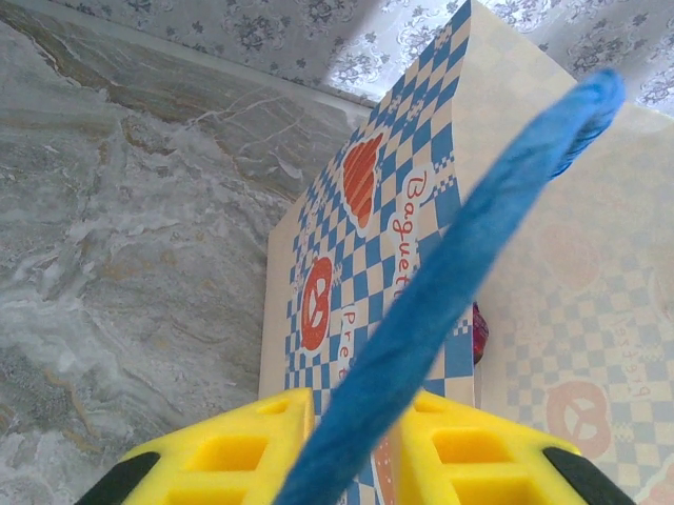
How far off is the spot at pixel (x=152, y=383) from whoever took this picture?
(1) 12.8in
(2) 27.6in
(1) 12.8in

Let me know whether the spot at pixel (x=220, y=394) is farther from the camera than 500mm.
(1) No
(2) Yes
(1) No

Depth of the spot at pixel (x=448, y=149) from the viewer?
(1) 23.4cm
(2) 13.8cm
(2) 13.8cm

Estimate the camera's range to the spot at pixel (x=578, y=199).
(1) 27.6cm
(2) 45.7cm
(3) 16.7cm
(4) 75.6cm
(1) 27.6cm

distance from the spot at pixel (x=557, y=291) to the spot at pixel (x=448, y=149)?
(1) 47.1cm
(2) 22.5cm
(2) 22.5cm

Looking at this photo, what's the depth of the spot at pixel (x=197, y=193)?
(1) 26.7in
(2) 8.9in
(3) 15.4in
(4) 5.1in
(3) 15.4in

